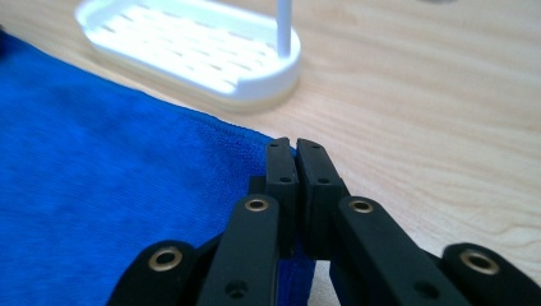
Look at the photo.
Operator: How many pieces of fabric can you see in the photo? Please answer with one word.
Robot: One
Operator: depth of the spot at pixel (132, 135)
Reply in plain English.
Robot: That's 153 mm.
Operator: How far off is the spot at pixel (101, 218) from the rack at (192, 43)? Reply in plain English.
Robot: Around 129 mm.
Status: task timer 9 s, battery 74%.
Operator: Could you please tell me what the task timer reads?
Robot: The task timer reads 9 s.
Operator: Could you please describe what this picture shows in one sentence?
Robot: A black gripper is at the edge of a blue towel on a light wooden surface, with a white rack-like tray with holes behind it.
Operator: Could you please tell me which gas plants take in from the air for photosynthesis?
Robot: Plants take in carbon dioxide for photosynthesis.
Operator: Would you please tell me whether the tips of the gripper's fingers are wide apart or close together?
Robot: The tips of the gripper's fingers are close together.
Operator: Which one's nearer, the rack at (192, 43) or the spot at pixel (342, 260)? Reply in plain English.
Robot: The spot at pixel (342, 260), I think.
